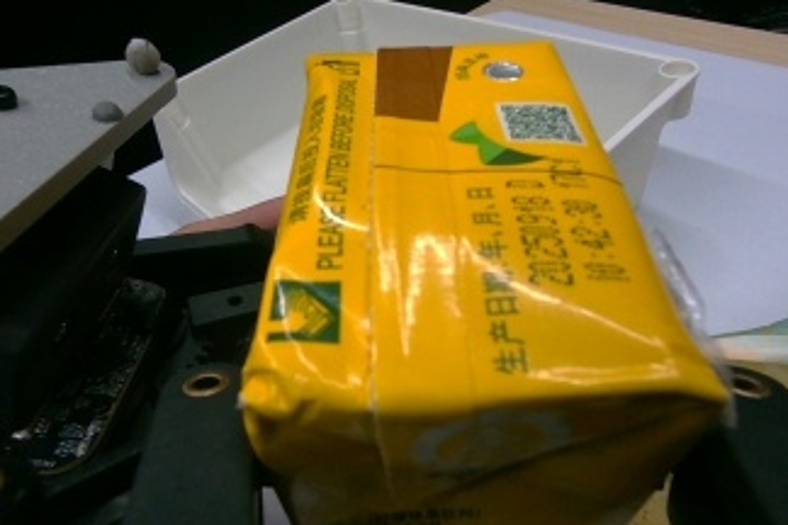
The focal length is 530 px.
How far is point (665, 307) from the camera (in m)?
0.061
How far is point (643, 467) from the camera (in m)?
0.062
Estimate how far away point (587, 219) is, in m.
0.068
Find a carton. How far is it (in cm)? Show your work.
Location: (468, 271)
Endpoints: (263, 295), (667, 295)
Size in the image = 667 - 263 = 404 px
Physical size ≈ 4.8 cm
Distance from the camera = focal length × physical size / size in the image = 530 × 4.8 / 404 = 6.3 cm
